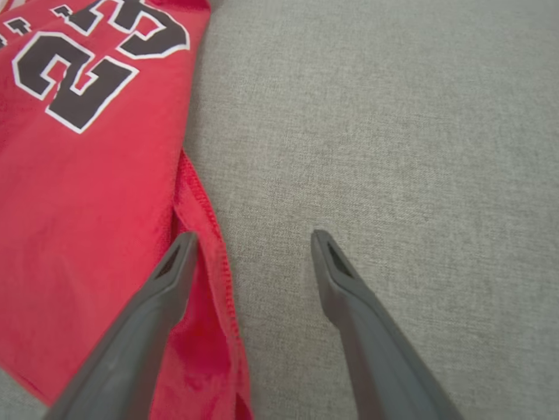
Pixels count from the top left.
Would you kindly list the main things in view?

A red jersey, two gripper fingers, a grey surface

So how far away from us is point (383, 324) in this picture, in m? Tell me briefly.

It's about 0.071 meters away.

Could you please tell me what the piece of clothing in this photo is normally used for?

Wearing, often for sports

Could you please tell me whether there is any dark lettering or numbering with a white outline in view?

Yes, there is.

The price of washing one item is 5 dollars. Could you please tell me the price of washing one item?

The price of washing one item is 5 dollars.

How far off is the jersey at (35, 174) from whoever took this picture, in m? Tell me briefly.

I'd say 0.129 meters.

